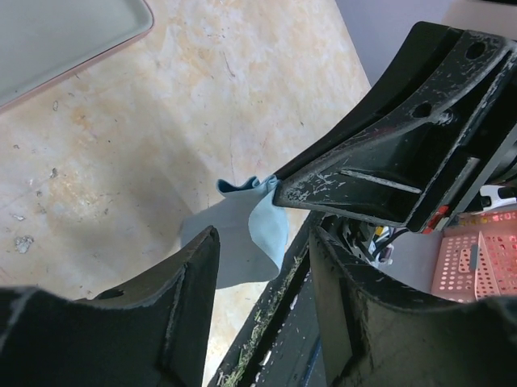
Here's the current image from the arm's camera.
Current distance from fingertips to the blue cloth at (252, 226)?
0.7 centimeters

